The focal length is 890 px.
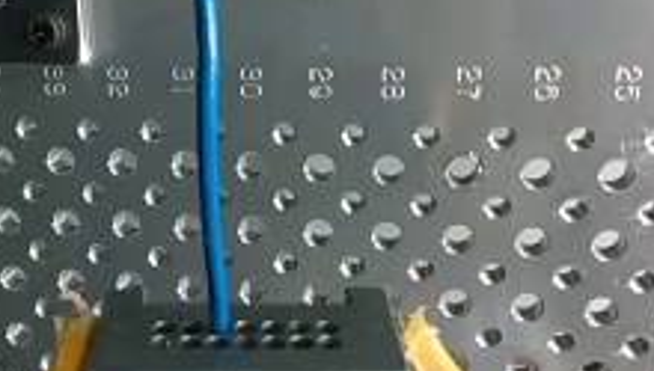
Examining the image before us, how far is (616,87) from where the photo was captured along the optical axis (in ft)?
0.81

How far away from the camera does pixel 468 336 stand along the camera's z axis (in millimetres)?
270

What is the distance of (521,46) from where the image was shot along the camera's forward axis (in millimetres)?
246

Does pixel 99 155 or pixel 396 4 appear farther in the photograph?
pixel 99 155

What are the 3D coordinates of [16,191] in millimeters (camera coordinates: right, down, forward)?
(-97, 2, 272)

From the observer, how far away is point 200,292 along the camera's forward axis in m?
0.28

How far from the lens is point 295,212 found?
0.27m

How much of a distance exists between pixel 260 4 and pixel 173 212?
6.7 centimetres

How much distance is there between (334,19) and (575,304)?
0.11 m

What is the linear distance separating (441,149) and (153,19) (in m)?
0.09

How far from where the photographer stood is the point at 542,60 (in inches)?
9.70

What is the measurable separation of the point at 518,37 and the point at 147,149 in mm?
109

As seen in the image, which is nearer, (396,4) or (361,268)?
(396,4)

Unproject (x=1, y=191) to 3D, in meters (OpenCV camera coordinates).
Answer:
(-0.102, 0.002, 0.273)

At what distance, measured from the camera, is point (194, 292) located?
10.90 inches

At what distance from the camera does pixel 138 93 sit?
0.26m

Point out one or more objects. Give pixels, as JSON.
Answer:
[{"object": "blue cable", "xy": [209, 66]}]
